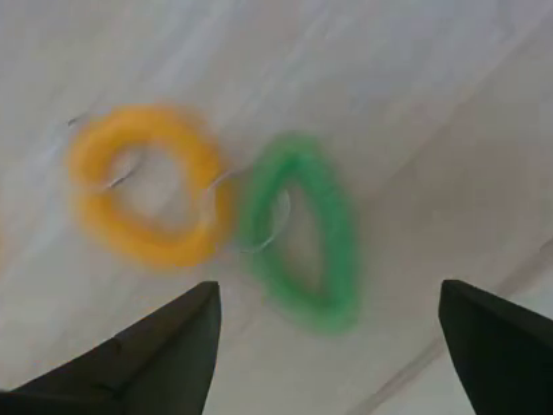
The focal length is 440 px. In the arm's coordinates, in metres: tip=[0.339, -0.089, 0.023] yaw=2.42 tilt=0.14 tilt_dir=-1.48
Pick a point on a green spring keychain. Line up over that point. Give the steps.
Green spring keychain: at (303, 232)
Where the gripper would land: (327, 265)
Gap right in the image ≈ -0.007 m
Gap up in the image ≈ 0.010 m
Image right, in the arm's axes = (cos(yaw), sin(yaw)) = (cos(2.42), sin(2.42)) = (-0.751, 0.661)
Image up, in the arm's axes = (-sin(yaw), cos(yaw)) = (-0.661, -0.751)
Move = gap right · image right + gap up · image up = -0.007 · (-0.751, 0.661) + 0.010 · (-0.661, -0.751) = (-0.001, -0.012) m
New position = tip + move = (0.339, -0.089) + (-0.001, -0.012) = (0.338, -0.101) m
Distance to move = √((-0.001)² + (-0.012)²) = 0.012 m
Lined up before moving (within 0.02 m)? 0.012 < 0.02, so yes
